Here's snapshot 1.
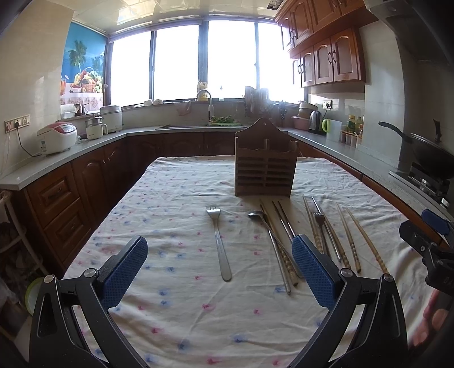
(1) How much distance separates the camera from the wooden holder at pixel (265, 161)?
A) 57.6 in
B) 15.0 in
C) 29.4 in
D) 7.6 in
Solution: B)
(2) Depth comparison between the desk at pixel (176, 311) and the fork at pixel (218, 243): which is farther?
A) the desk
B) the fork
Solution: B)
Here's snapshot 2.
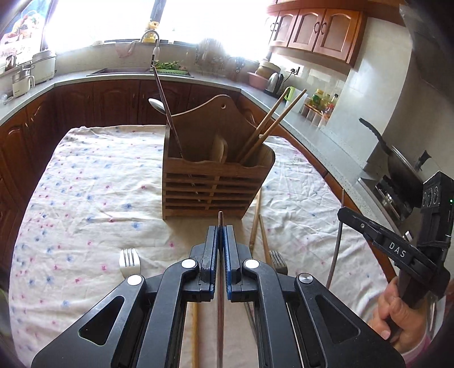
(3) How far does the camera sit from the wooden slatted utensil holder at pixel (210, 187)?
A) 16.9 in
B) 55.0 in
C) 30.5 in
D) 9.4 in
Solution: D)
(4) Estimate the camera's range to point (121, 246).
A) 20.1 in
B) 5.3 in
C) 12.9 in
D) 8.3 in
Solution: D)
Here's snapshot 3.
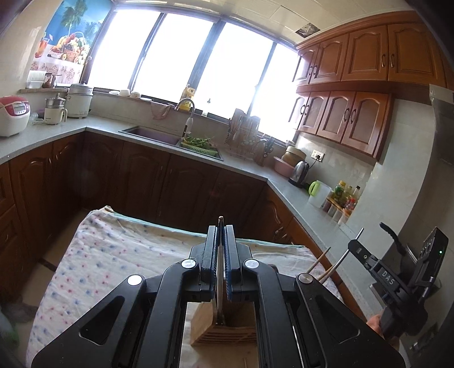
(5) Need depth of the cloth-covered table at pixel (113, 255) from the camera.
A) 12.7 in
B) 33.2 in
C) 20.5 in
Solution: A)
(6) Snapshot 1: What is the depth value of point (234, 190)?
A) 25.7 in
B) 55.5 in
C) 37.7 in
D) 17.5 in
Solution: D)
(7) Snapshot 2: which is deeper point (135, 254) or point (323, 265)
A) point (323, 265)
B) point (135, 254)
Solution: A)
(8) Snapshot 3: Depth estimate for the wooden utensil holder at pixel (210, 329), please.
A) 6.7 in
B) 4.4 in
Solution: A)
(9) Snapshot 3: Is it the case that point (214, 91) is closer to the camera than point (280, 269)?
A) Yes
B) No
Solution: B)
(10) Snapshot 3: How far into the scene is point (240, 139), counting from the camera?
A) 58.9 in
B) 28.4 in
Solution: A)
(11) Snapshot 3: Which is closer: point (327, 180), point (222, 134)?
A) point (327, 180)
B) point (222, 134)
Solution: A)
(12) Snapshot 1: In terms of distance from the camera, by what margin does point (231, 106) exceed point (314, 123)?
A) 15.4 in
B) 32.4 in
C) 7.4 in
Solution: A)
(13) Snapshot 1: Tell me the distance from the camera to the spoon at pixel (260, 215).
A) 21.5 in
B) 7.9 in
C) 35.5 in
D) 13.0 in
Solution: D)
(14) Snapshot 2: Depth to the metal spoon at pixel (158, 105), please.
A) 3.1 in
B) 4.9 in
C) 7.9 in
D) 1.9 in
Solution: C)
